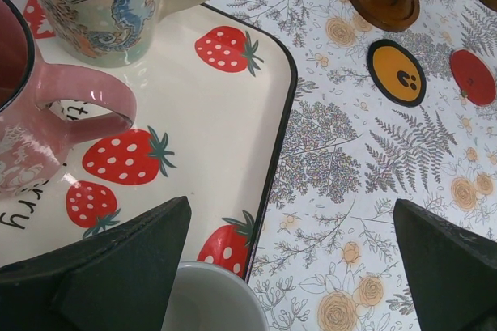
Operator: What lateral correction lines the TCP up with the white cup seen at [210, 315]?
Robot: Left: 0.054 m.
